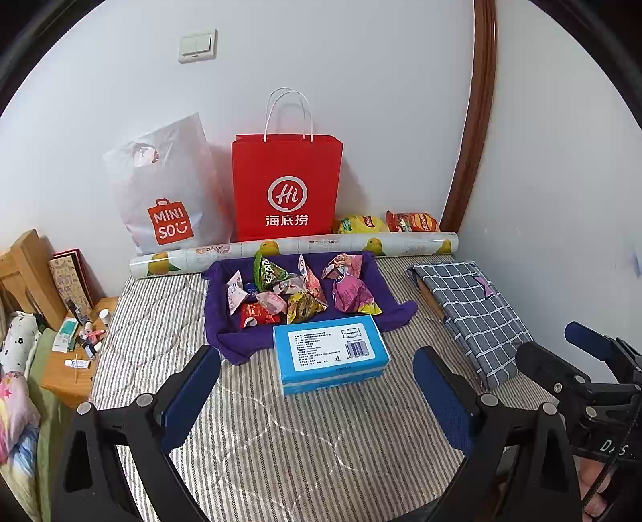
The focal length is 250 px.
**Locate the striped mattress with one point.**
column 280, row 442

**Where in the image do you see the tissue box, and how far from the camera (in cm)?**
column 331, row 353, 33 cm

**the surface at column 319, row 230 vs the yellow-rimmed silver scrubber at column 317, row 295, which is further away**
I can't find the yellow-rimmed silver scrubber in this picture.

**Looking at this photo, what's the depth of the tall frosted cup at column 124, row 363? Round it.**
No tall frosted cup in view, so I can't say.

